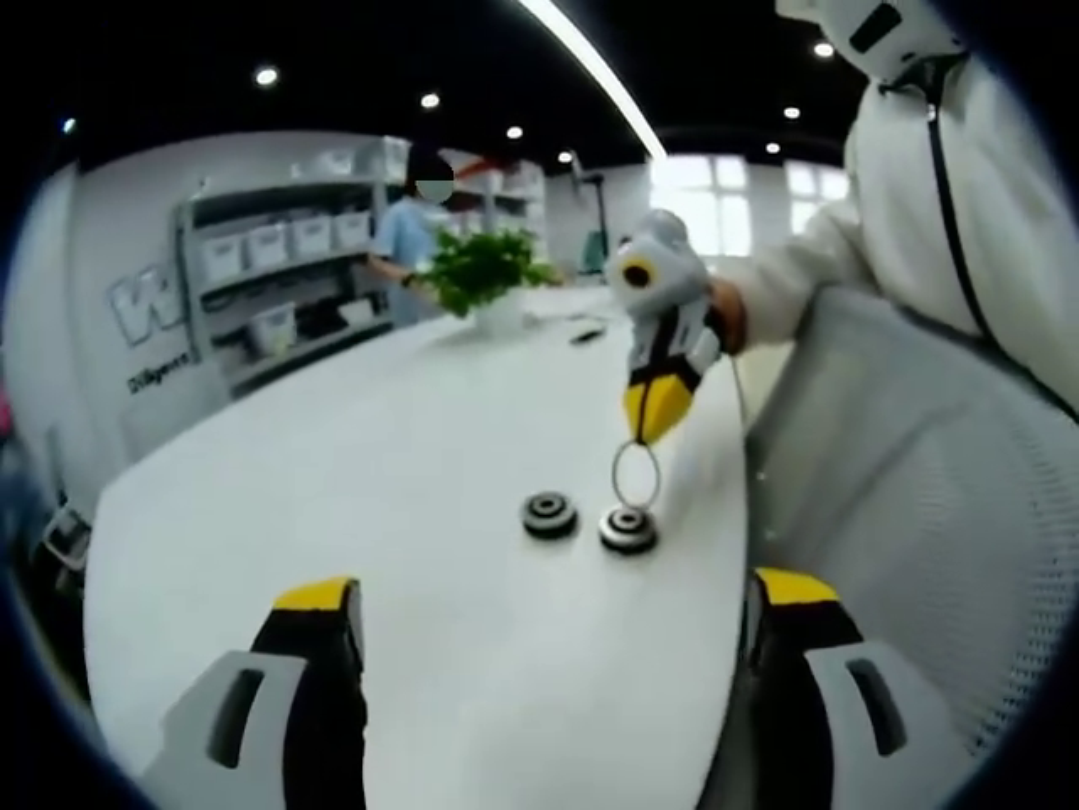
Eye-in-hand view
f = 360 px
What is the Euclidean distance between the green plant at (x=477, y=269) and the small round metal wheel at (x=548, y=513), in inches? Number only.
Answer:
29.9
I'd like to know the width of the small round metal wheel at (x=548, y=513). Answer in inches. Number only.
Answer:
1.7
